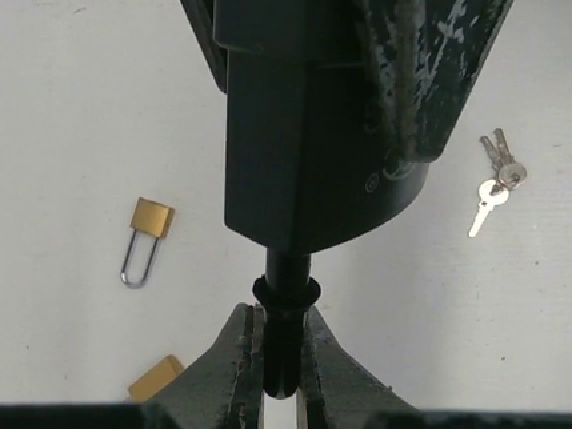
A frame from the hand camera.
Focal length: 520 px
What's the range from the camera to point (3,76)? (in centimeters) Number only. 48.4
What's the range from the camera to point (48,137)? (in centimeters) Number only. 46.5
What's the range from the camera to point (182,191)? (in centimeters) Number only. 43.0
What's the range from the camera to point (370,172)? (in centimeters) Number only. 8.9
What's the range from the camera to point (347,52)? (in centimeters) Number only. 7.0
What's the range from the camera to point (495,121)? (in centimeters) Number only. 38.1
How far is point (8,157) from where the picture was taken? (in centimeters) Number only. 47.2
